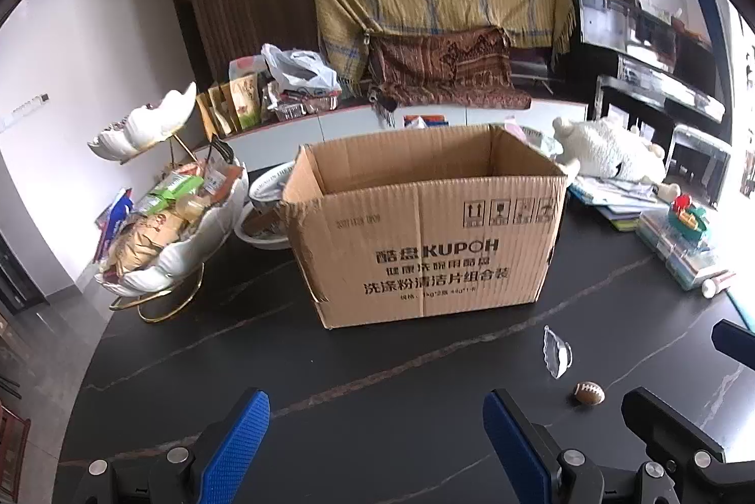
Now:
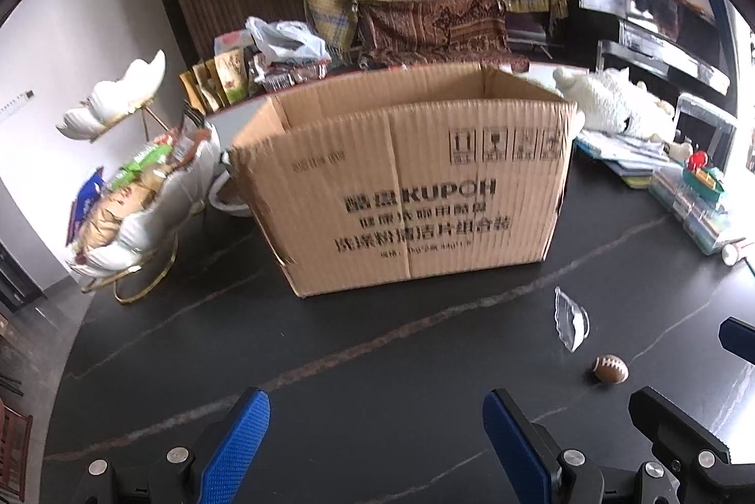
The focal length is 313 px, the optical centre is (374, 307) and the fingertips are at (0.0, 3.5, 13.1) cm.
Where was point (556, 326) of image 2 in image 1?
[544, 358]
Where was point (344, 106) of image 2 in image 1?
[369, 159]
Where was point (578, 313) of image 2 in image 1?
[562, 347]
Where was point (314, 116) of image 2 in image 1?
[343, 169]
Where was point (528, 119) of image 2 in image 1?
[527, 191]
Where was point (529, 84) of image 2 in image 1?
[529, 148]
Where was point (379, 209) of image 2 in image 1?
[403, 262]
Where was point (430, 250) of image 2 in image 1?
[441, 295]
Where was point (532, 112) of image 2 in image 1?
[531, 185]
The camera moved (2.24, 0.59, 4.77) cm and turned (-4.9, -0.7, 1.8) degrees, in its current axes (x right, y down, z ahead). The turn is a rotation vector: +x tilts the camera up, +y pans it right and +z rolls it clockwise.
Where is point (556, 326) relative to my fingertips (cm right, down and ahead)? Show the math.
Same point in image 1: (544, 358)
Lens distortion: too large to triangulate
Depth by eye ≈ 22.3 cm
Right of the camera ≈ 14.8 cm
Down from the camera ≈ 1.5 cm
Offset = (right, down, depth) - fingertips = (14.8, 1.5, 22.3) - (0.0, 3.5, 13.1) = (14.8, -2.0, 9.2) cm
Between the fingers? no
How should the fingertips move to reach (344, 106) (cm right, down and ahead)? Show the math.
Same point in image 1: (369, 159)
Lens distortion: too large to triangulate
Depth by eye ≈ 26.1 cm
Right of the camera ≈ -3.0 cm
Down from the camera ≈ -19.8 cm
Offset = (right, down, depth) - fingertips = (-3.0, -19.8, 26.1) - (0.0, 3.5, 13.1) = (-3.0, -23.3, 13.0) cm
Between the fingers? no
